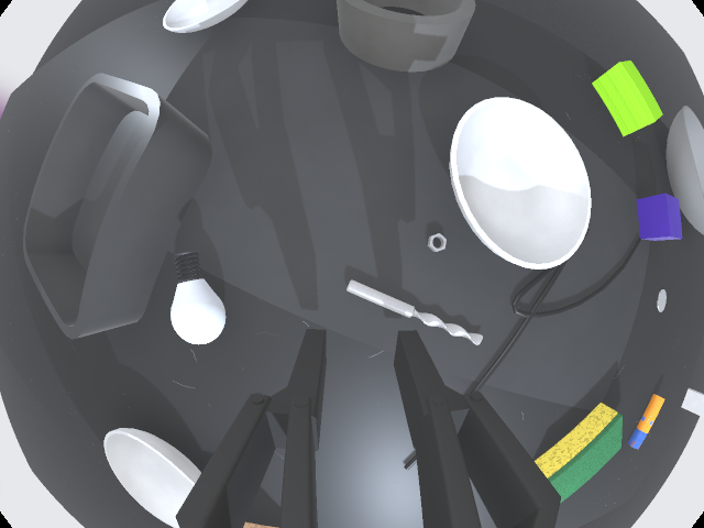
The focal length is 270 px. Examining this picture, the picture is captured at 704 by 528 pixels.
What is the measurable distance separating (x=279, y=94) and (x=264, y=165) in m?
0.06

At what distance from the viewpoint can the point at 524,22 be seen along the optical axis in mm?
149

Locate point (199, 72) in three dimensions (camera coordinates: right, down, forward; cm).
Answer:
(-12.6, -15.9, 15.6)

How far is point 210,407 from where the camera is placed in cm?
15.8

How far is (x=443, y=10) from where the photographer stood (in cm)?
13.3

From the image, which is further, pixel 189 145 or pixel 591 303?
pixel 591 303

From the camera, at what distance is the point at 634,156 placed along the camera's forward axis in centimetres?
14.8

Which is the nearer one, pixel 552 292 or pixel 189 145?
pixel 189 145

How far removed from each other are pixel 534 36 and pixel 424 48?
0.16m

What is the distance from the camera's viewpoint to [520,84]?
0.15 meters

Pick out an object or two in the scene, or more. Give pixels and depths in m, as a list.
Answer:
- nut [442,242]: 0.150 m
- bin [131,210]: 0.108 m
- bulb [195,303]: 0.127 m
- bowl [520,183]: 0.148 m

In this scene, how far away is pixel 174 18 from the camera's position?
141 millimetres

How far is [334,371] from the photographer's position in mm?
156

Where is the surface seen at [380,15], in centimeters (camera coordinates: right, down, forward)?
(1.6, -14.1, 10.5)

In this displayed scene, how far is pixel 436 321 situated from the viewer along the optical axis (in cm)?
14.8

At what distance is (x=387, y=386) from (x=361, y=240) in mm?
92

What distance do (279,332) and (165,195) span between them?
0.360ft
